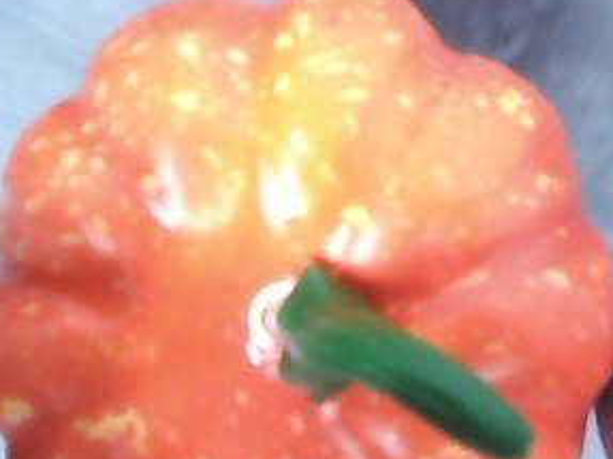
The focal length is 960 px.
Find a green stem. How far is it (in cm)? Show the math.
Position in the image: (342, 342)
Edge pixels: (281, 308), (499, 457)
Size in the image = √((499 - 281)² + (457 - 308)²) = 264 px
Physical size ≈ 2.3 cm
Distance from the camera = focal length × physical size / size in the image = 960 × 2.3 / 264 = 8.4 cm
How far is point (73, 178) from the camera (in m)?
0.102
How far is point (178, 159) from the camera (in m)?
0.100
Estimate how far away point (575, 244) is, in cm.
10.5
